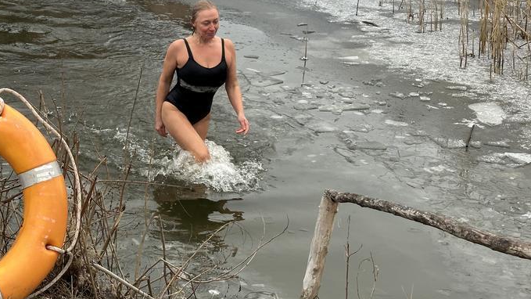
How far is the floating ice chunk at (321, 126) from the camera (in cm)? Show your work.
Edge pixels: (308, 126), (337, 128)
Physical size ≈ 21.3 cm
Size in pixels = √((337 − 308)² + (128 − 126)²) = 29 px
Focal length ≈ 810 px
Depth = focal length × physical size ÷ size in pixels = 810 × 21.3 ÷ 29 = 594.9 cm
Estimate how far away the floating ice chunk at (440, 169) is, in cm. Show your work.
Edge pixels: (423, 169), (453, 171)
Physical size ≈ 19.3 cm
Size in pixels = √((453 − 423)² + (171 − 169)²) = 30 px
Depth = focal length × physical size ÷ size in pixels = 810 × 19.3 ÷ 30 = 521.1 cm
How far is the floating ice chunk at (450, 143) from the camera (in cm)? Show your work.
Edge pixels: (432, 141), (465, 144)
Physical size ≈ 23.2 cm
Size in pixels = √((465 − 432)² + (144 − 141)²) = 33 px
Depth = focal length × physical size ÷ size in pixels = 810 × 23.2 ÷ 33 = 569.5 cm
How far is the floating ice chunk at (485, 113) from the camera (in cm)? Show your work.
Edge pixels: (468, 105), (505, 117)
Physical size ≈ 29.9 cm
Size in pixels = √((505 − 468)² + (117 − 105)²) = 39 px
Depth = focal length × physical size ÷ size in pixels = 810 × 29.9 ÷ 39 = 621.0 cm
